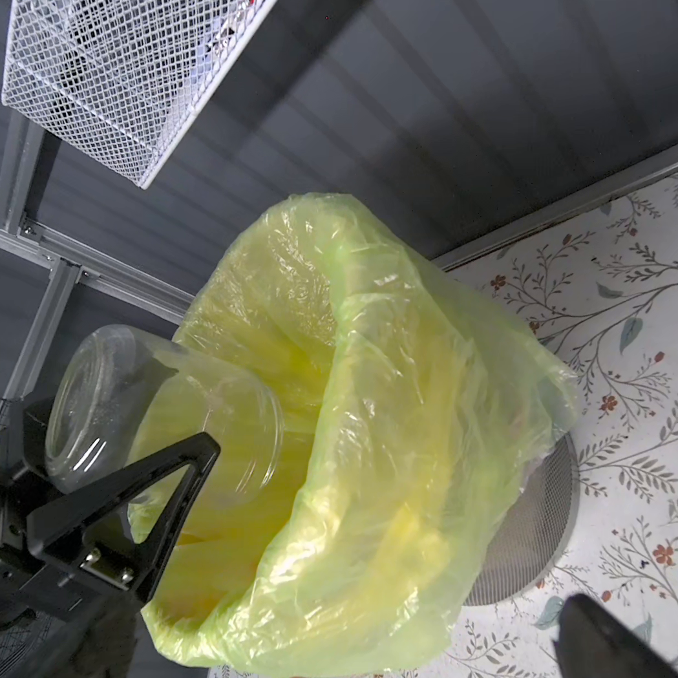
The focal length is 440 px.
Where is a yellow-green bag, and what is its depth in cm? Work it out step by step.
Position in the image: (318, 581)
Edges: (212, 665), (436, 269)
Size in pixels = sqrt((436 - 212)^2 + (665 - 269)^2) = 455 px
Physical size ≈ 20.3 cm
Distance from the camera = focal length * physical size / size in pixels = 440 * 20.3 / 455 = 19.6 cm
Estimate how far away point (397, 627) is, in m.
0.20
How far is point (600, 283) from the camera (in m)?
0.41
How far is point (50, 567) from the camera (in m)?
0.18
